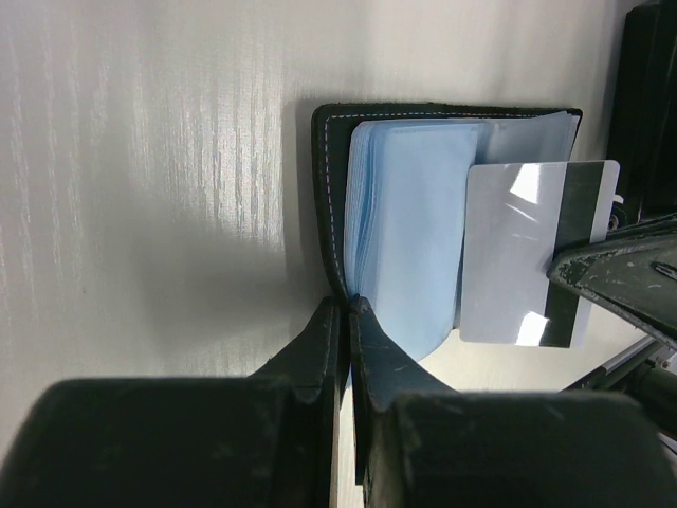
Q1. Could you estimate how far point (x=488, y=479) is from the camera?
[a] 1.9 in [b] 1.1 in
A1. b

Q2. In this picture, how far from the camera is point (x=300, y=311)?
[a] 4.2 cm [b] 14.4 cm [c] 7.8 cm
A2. b

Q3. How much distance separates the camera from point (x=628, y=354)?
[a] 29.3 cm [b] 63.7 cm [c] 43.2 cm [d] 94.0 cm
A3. c

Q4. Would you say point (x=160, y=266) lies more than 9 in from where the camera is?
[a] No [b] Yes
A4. a

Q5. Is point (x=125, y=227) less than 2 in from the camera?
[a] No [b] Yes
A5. a

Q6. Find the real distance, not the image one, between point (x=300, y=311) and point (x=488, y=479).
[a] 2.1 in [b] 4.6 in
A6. b

